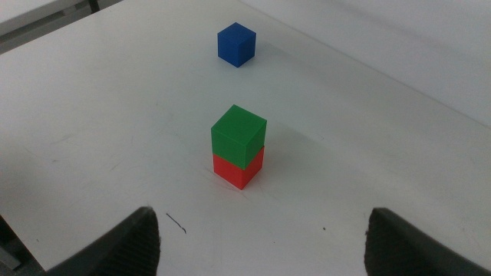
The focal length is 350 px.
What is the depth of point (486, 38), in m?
0.516
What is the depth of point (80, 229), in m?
0.430
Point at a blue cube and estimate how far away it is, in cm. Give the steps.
Position in the image: (235, 37)
Endpoints: (218, 34), (254, 54)
Span in pixels = √((254 - 218)² + (54 - 34)²) = 41 px
True span ≈ 7.8 cm
Distance from the camera = focal length · true span / span in pixels = 350 · 7.8 / 41 = 66.6 cm
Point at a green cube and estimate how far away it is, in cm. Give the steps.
Position in the image: (239, 129)
Endpoints: (225, 159), (250, 112)
Span in pixels = √((250 - 225)² + (159 - 112)²) = 53 px
True span ≈ 6.8 cm
Distance from the camera = focal length · true span / span in pixels = 350 · 6.8 / 53 = 44.9 cm
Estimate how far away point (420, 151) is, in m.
0.544
